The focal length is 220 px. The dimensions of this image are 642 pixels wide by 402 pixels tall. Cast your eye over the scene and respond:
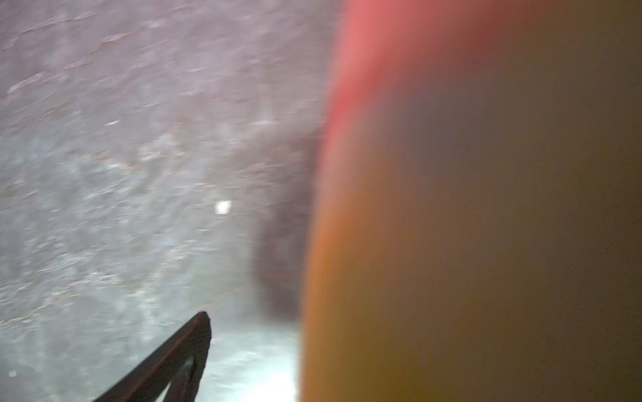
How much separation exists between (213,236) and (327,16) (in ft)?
0.45

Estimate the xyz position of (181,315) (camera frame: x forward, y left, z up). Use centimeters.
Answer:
(12.8, 7.7, -6.3)

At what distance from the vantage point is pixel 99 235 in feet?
0.47

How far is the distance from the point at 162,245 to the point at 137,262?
19mm

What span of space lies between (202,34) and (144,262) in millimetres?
138

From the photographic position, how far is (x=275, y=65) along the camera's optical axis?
134 millimetres

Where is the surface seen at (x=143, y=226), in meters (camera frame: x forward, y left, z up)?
(0.138, 0.106, -0.017)

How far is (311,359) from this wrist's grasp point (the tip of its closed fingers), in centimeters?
3.2

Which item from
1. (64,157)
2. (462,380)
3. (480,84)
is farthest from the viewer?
(64,157)

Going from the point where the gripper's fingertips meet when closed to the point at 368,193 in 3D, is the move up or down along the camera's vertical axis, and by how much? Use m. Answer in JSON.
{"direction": "up", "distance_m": 0.052}

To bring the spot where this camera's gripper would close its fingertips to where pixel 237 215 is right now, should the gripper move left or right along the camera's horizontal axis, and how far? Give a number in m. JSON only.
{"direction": "left", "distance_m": 0.046}

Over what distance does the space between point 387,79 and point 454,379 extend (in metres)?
0.13

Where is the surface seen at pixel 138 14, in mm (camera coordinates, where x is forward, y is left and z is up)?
(155, 123, 117)

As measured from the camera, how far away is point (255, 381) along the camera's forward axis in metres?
0.12

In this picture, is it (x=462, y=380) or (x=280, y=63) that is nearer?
(x=462, y=380)

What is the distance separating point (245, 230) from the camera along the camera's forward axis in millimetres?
126

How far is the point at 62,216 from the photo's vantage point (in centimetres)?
14.9

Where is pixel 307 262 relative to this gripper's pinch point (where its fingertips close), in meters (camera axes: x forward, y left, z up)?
(0.024, 0.006, 0.018)

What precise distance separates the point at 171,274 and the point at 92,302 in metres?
0.06

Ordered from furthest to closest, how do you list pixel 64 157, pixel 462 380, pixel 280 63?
pixel 64 157 → pixel 280 63 → pixel 462 380

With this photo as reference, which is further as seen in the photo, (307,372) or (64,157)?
(64,157)

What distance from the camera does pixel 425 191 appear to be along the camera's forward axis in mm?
112

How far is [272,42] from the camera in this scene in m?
0.14

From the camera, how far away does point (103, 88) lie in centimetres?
15.4

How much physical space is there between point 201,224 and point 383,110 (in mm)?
118

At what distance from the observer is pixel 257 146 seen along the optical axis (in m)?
0.13
